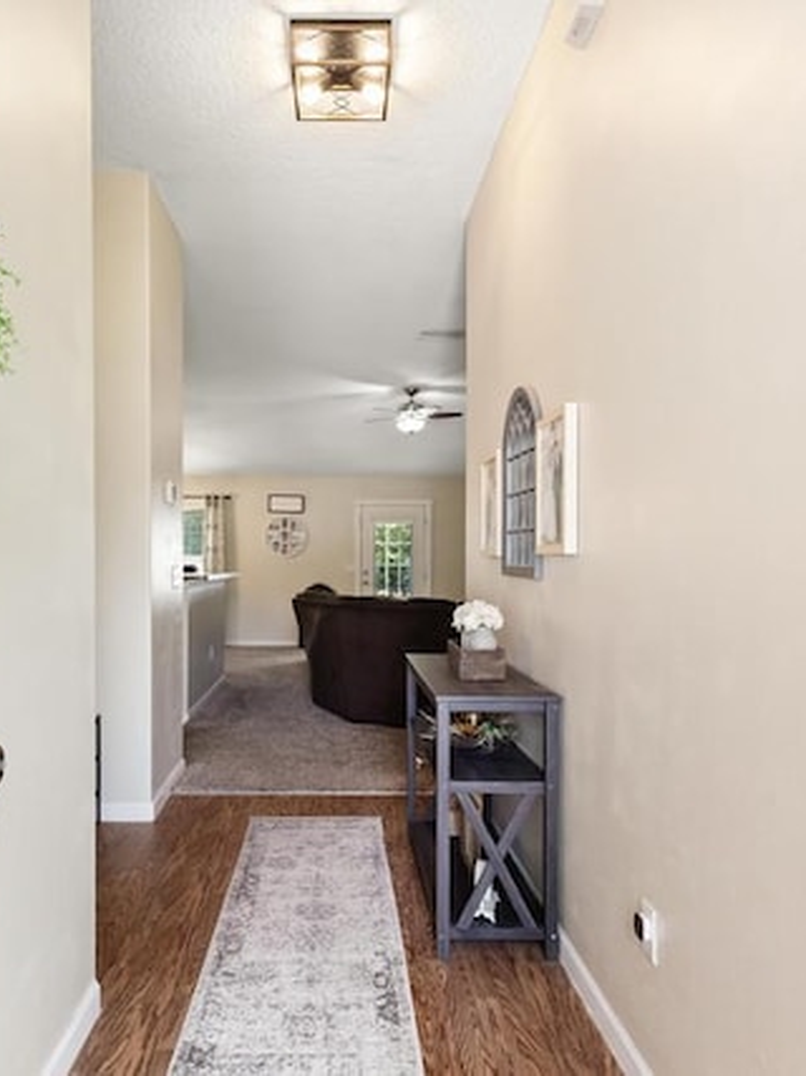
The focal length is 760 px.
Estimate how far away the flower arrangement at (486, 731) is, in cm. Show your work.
Opposite edges: (450, 728), (514, 734)
Physical span ≈ 22.1 cm
Span in the image = √((514 - 450)² + (734 - 728)²) = 64 px
Distance = focal length · physical span / span in the image = 760 · 22.1 / 64 = 262.4 cm
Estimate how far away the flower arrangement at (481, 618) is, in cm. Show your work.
Opposite edges: (451, 619), (504, 616)
Physical span ≈ 17.3 cm
Span in the image = √((504 - 451)² + (619 - 616)²) = 53 px
Distance = focal length · physical span / span in the image = 760 · 17.3 / 53 = 248.1 cm
